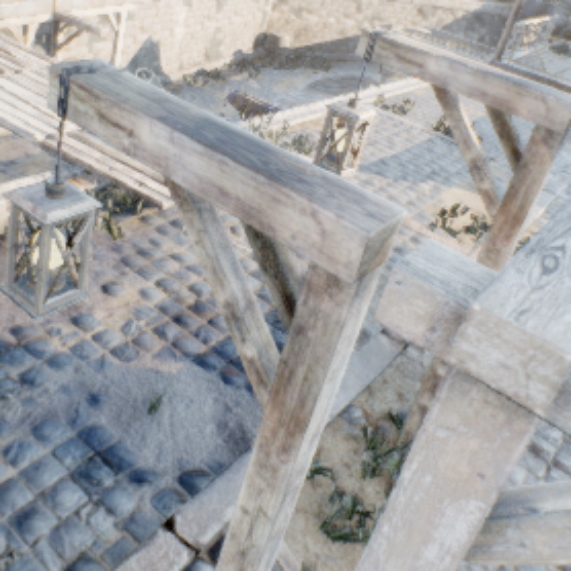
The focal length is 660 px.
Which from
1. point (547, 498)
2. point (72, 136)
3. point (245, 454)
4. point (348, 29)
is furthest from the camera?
point (348, 29)

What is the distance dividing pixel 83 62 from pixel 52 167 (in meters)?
13.1

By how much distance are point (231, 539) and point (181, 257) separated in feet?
14.6

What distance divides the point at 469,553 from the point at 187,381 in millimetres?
3678

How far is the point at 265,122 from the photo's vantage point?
10.6 metres

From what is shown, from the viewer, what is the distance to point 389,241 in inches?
84.9

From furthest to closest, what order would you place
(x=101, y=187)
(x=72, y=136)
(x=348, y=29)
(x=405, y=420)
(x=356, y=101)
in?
(x=348, y=29)
(x=72, y=136)
(x=101, y=187)
(x=405, y=420)
(x=356, y=101)

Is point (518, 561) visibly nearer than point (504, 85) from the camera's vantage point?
Yes

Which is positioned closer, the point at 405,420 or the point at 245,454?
the point at 245,454

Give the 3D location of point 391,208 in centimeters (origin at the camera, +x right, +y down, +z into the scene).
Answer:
(33, -26, 212)

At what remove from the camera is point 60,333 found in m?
5.64

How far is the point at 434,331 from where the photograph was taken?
190 centimetres

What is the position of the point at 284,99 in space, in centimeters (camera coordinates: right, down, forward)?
(-8, -673, 2286)

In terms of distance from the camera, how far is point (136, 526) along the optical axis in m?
4.43

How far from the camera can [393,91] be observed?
47.1ft

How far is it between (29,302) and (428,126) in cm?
1150

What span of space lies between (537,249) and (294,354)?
2.82 feet

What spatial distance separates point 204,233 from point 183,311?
13.0 ft

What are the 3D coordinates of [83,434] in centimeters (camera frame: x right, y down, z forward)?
(-149, 105, 488)

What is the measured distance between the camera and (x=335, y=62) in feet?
95.2

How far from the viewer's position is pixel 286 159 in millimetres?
2253

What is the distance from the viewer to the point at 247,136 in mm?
2339

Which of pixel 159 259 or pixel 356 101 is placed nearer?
pixel 356 101
